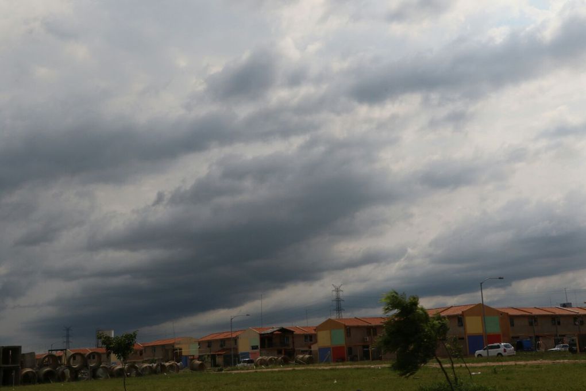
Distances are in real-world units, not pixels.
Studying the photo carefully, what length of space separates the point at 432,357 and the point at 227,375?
151ft

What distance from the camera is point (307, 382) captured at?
49.4 metres

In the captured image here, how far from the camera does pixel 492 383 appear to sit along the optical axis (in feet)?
128

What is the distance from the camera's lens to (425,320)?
29.1 metres

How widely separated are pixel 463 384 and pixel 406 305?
25.7ft

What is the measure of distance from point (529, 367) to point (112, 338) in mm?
37505

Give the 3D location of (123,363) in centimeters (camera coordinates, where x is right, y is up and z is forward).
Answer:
(-1303, -1290, 4550)

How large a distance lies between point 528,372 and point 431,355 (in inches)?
932

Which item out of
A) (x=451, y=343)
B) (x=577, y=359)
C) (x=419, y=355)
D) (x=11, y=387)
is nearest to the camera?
(x=419, y=355)

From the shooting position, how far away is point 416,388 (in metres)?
37.6

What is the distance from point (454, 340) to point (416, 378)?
42.0ft

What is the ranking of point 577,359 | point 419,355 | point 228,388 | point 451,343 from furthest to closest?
point 577,359 > point 228,388 > point 451,343 > point 419,355

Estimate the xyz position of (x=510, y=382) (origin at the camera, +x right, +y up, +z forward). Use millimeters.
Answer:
(14614, -12529, 39844)

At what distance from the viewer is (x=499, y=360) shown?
67625 mm

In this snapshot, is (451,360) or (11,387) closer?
(451,360)

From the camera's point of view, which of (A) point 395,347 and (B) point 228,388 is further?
(B) point 228,388

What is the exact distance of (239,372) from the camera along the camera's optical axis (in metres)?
77.8

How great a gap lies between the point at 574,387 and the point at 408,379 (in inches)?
610

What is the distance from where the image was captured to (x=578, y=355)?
237 feet

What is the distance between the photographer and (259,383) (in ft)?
170

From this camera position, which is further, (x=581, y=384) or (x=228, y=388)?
(x=228, y=388)

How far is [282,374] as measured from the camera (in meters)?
65.0

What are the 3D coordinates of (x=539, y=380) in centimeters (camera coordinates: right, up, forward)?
(1636, -1229, 3931)
